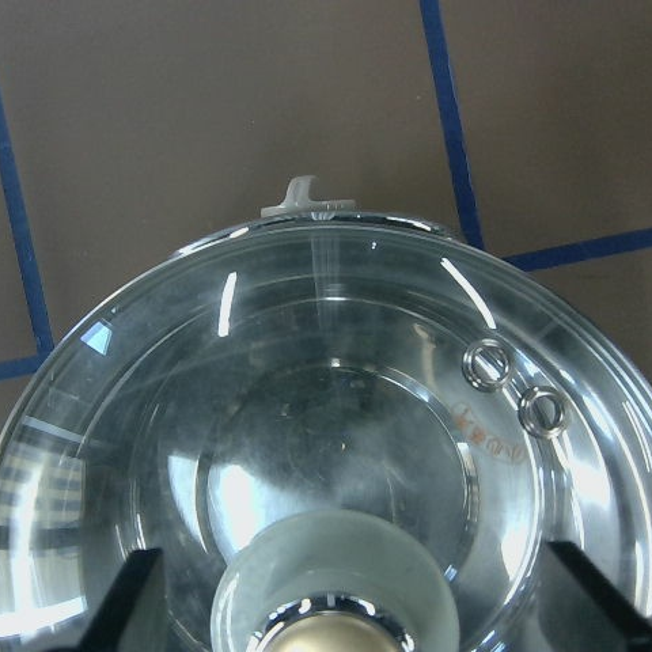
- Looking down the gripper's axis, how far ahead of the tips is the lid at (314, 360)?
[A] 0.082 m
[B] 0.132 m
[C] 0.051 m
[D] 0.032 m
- B
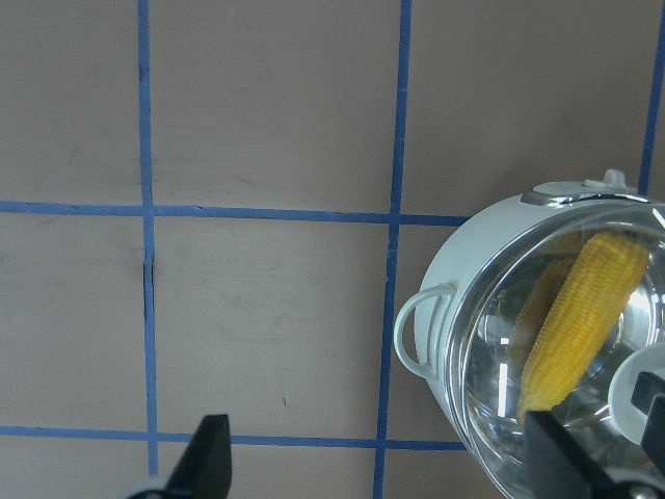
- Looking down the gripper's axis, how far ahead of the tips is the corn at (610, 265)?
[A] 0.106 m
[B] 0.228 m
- B
